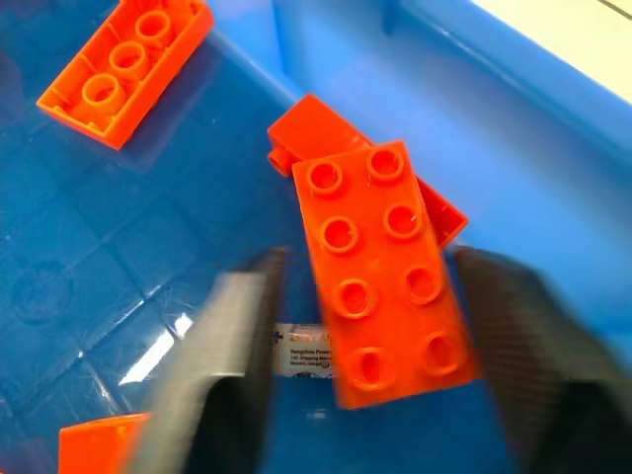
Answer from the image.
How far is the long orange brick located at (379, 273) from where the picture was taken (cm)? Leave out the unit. 9.3
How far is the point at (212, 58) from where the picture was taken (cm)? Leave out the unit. 14.3
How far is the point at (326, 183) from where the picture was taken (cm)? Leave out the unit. 10.3
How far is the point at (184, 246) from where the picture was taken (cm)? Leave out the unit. 12.2
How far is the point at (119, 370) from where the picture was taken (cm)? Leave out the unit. 11.1
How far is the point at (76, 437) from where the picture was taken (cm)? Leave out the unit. 9.1
